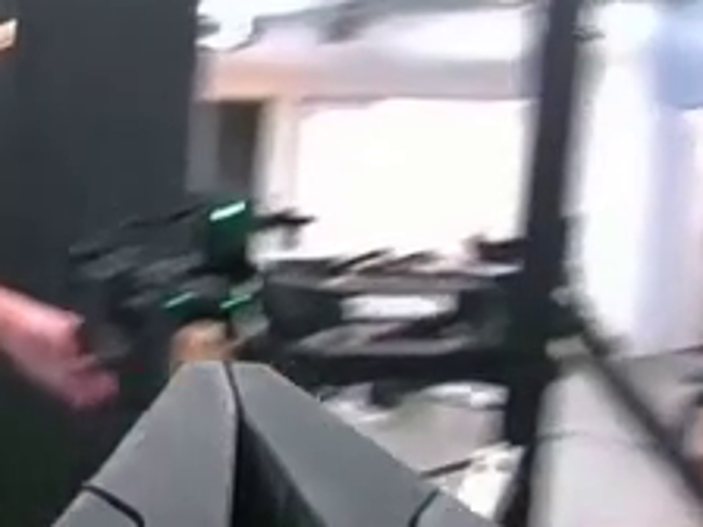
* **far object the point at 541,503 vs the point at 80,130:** The point at 80,130.
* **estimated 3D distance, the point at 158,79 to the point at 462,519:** 228.0 cm.
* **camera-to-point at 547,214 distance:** 81.1 cm.
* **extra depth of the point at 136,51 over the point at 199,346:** 133.1 cm.
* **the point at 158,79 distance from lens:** 226.4 cm.
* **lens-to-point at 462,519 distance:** 7.2 cm.
